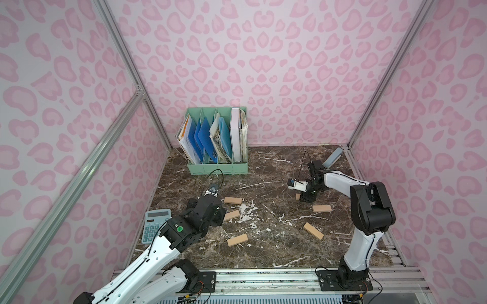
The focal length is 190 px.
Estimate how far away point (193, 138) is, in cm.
97.0
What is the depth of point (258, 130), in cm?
118.5
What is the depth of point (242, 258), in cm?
81.1
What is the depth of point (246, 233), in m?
0.870
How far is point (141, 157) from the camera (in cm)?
100.0
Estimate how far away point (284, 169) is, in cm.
111.3
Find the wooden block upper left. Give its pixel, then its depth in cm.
(235, 200), 98.6 cm
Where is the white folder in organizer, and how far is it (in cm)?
(235, 132), 96.1 cm
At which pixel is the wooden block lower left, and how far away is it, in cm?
(243, 238), 85.8 cm
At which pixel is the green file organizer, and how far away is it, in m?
(211, 140), 0.973 m
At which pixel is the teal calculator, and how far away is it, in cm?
(152, 217), 90.3 cm
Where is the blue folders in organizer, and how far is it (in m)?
(201, 140), 1.008 m
